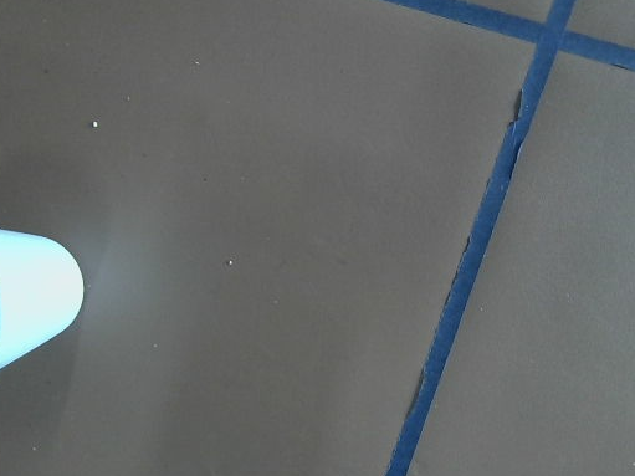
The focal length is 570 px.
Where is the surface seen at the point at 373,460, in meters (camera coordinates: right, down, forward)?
(0.030, 0.118, 0.302)

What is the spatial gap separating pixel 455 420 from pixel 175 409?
5.94 inches

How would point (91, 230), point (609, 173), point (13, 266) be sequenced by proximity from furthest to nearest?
point (91, 230) → point (609, 173) → point (13, 266)

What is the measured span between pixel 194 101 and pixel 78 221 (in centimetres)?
9.3

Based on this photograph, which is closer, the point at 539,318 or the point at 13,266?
the point at 13,266

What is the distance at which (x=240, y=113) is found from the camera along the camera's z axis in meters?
0.305

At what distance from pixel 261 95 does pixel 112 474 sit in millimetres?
226

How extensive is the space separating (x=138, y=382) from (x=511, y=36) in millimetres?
267

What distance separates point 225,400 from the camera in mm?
312

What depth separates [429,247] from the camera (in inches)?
11.60

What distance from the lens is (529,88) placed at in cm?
28.6

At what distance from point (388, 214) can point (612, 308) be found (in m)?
0.120

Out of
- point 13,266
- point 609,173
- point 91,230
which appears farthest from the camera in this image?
point 91,230

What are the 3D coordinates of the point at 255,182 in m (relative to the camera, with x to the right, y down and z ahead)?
(-0.033, -0.030, 0.305)

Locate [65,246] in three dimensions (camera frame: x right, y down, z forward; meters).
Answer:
(-0.140, 0.005, 0.321)

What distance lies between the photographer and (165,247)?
313 mm

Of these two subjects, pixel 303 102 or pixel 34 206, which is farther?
pixel 34 206

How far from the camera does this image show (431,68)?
0.292 meters

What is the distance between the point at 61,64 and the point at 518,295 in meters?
0.274

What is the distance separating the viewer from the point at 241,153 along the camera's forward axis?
12.05 inches

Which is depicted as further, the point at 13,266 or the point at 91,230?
the point at 91,230

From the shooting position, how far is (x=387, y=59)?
0.966 feet

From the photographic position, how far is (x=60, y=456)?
32.6 cm
